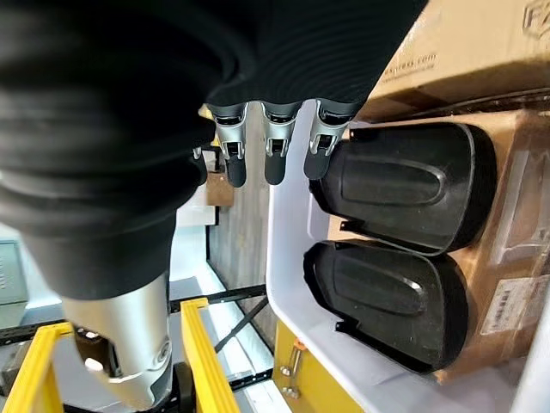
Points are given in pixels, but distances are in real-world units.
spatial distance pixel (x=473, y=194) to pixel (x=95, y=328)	296 millimeters
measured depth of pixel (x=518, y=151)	232 millimeters
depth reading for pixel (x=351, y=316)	425 millimeters
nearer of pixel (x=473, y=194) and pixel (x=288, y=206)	pixel (x=473, y=194)
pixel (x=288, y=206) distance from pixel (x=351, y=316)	214 millimeters
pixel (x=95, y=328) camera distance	66 millimeters
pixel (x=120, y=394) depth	77 millimeters
